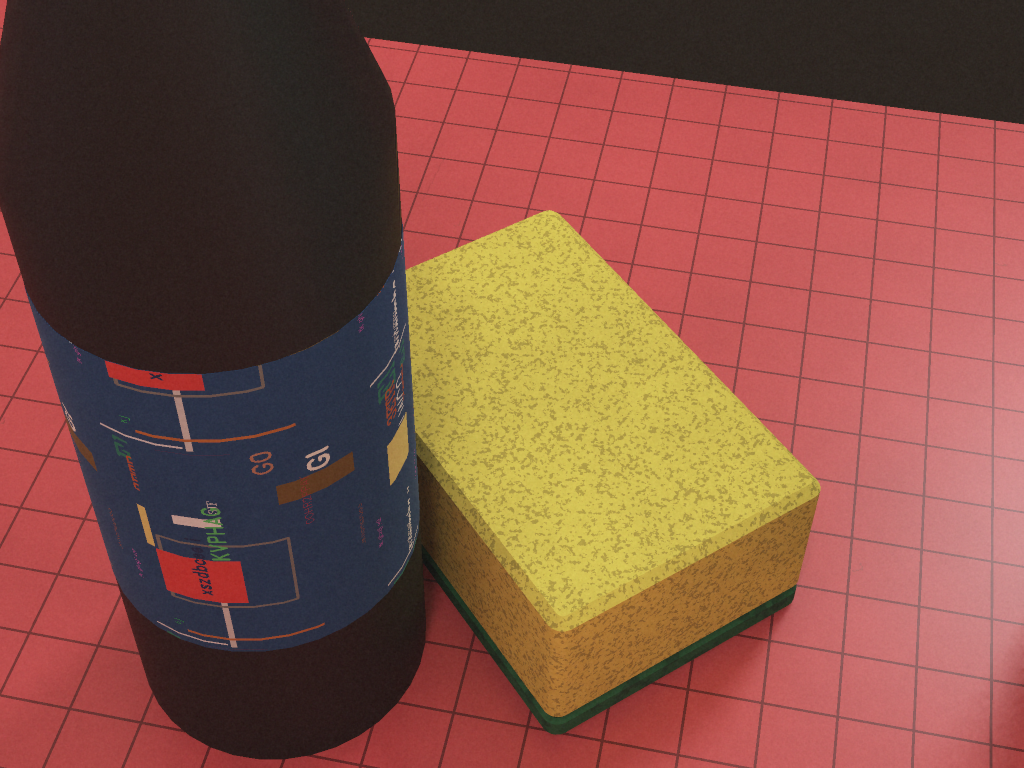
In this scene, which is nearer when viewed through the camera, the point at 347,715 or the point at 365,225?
the point at 365,225

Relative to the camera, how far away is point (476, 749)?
1.047 feet

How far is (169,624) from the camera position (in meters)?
0.29

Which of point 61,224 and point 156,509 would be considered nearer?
point 61,224

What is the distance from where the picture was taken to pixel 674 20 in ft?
2.82

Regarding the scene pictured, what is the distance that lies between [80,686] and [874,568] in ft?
0.57

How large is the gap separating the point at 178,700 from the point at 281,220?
13.1 centimetres

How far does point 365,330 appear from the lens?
244 mm

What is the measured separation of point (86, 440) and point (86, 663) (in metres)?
0.09

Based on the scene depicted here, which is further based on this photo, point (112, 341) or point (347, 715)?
point (347, 715)

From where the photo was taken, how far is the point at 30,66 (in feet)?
0.68

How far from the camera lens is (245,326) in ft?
0.74

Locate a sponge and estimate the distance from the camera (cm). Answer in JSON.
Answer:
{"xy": [587, 474], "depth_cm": 31.4}

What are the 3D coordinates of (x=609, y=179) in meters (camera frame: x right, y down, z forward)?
(0.027, -0.056, 0.436)

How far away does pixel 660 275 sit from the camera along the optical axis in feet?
1.35

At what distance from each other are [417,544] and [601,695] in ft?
0.17

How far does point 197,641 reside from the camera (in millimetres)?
288

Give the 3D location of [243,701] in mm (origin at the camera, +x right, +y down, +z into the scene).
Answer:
(-51, 60, 301)
